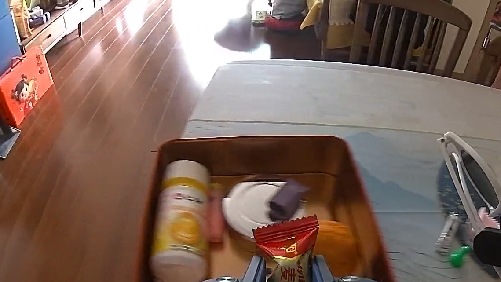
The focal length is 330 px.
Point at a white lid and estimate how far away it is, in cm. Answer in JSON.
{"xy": [247, 209], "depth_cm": 29.1}
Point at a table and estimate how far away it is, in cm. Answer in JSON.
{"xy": [335, 99], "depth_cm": 47.9}
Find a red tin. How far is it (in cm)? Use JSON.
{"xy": [361, 192], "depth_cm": 27.9}
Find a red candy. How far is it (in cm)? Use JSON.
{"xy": [287, 266], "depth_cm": 14.8}
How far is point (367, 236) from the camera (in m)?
0.268
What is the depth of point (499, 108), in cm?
53.7
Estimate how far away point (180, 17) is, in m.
2.604
